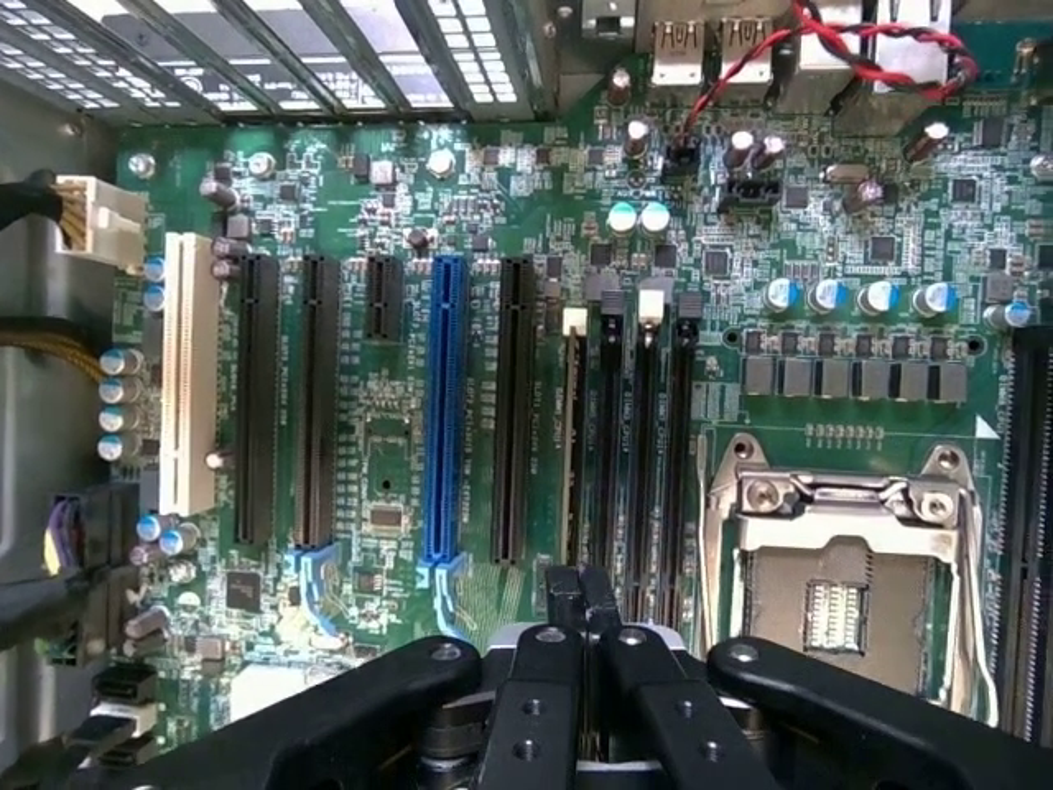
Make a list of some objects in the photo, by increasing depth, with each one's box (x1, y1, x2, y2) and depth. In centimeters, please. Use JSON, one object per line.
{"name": "green motherboard", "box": [120, 30, 1053, 747], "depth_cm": 18.3}
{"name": "white power connector", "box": [54, 174, 148, 273], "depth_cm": 18.8}
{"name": "black cable connector", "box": [39, 714, 137, 790], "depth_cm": 19.7}

